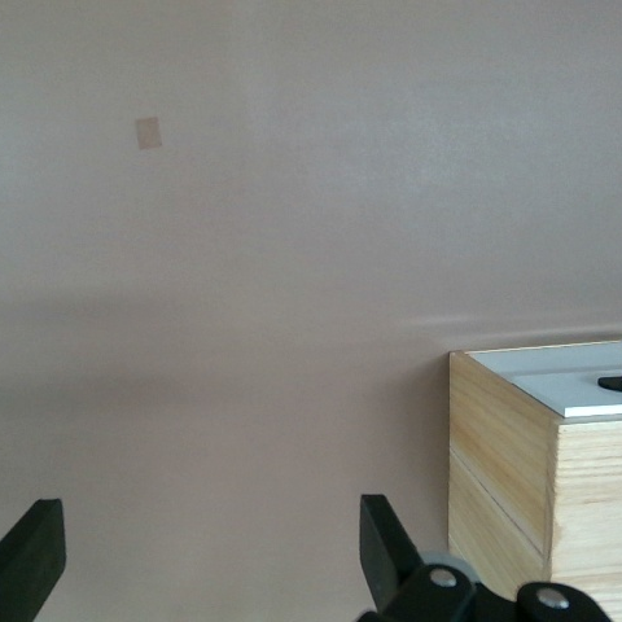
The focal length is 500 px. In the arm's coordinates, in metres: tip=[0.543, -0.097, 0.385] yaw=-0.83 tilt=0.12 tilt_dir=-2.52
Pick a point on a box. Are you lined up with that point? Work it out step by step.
Box: at (528, 474)
Spot straight below the gripper: (242, 297)
Gap right in the image: about 0.242 m
Gap up in the image: about -0.128 m
Image right, in the arm's axes = (cos(yaw), sin(yaw)) = (cos(-0.83), sin(-0.83)) = (0.675, -0.738)
Image up, in the arm's axes = (-sin(yaw), cos(yaw)) = (0.738, 0.675)
Move = gap right * image right + gap up * image up = 0.242 * (0.675, -0.738) + (-0.128) * (0.738, 0.675) = (0.069, -0.265) m
Target = tip + move = (0.543, -0.097) + (0.069, -0.265) = (0.612, -0.362) m
Distance to move = sqrt(0.069^2 + (-0.265)^2) = 0.274 m
Lined up (within 0.02 m)? 0.274 >= 0.02, so no
